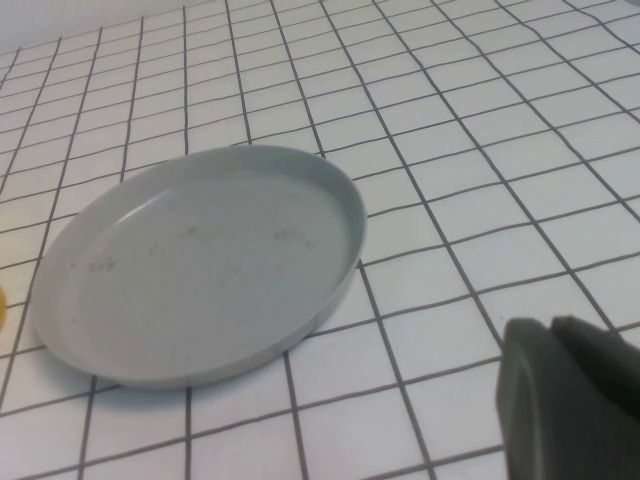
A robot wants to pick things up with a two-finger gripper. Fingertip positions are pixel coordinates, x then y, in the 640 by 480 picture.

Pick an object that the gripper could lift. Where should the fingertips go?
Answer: [[317, 264], [387, 291]]

